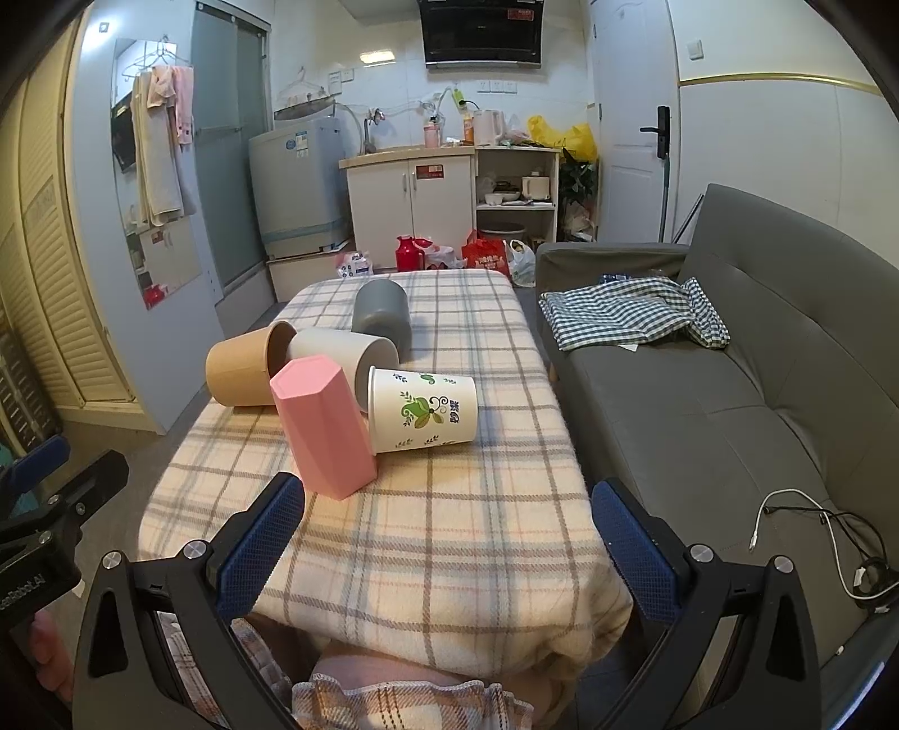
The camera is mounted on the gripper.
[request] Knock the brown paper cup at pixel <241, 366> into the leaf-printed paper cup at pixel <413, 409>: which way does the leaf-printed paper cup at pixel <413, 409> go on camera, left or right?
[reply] right
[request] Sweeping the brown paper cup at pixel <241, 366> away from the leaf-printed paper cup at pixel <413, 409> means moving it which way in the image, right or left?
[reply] left
